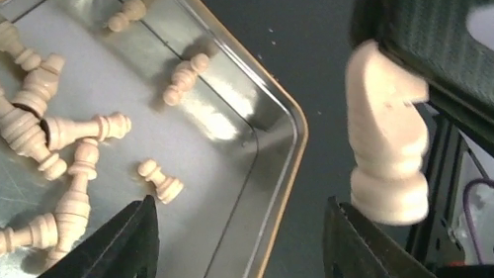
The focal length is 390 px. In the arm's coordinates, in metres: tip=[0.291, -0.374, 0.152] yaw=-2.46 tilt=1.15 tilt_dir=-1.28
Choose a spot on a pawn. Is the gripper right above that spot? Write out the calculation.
Pawn: at (169, 187)
Spot straight below the gripper: (60, 272)
Gap right in the image ≈ 0.048 m
Gap up in the image ≈ 0.049 m
Image right, in the arm's axes = (cos(yaw), sin(yaw)) = (cos(-2.46), sin(-2.46)) = (-0.777, -0.630)
Image up, in the arm's axes = (-sin(yaw), cos(yaw)) = (0.630, -0.777)
Move = gap right · image right + gap up · image up = 0.048 · (-0.777, -0.630) + 0.049 · (0.630, -0.777) = (-0.006, -0.068) m
Target = tip + move = (0.291, -0.374) + (-0.006, -0.068) = (0.285, -0.442) m
Distance to move = √((-0.006)² + (-0.068)²) = 0.068 m
Lined up (within 0.02 m)? 0.068 ≥ 0.02, so no
